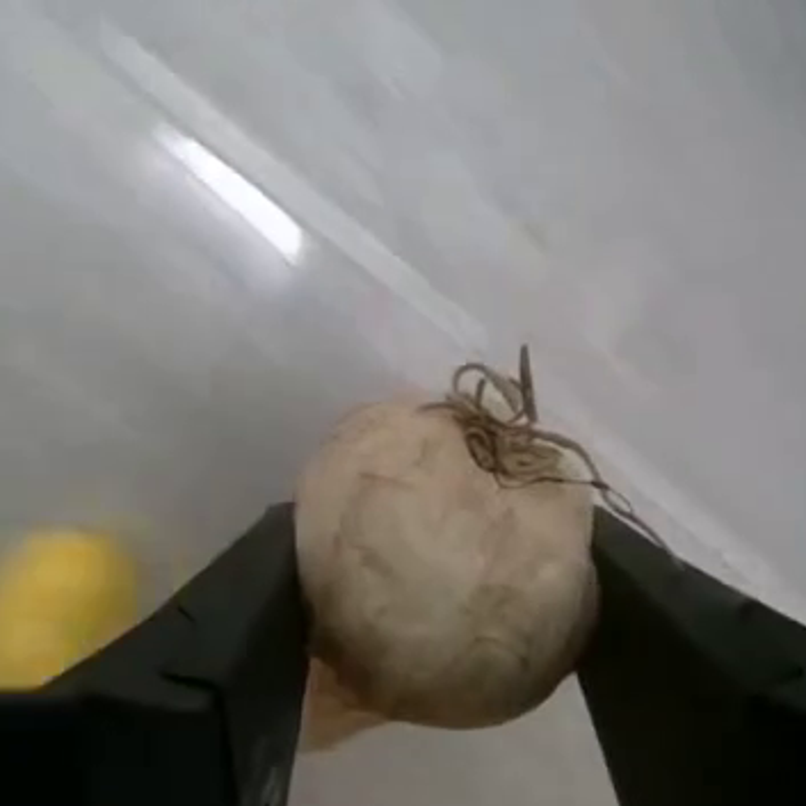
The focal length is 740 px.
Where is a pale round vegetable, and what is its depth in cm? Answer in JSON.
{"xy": [450, 585], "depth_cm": 8.7}
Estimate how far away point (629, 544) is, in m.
0.090
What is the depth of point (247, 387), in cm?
15.9
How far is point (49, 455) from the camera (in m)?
0.155
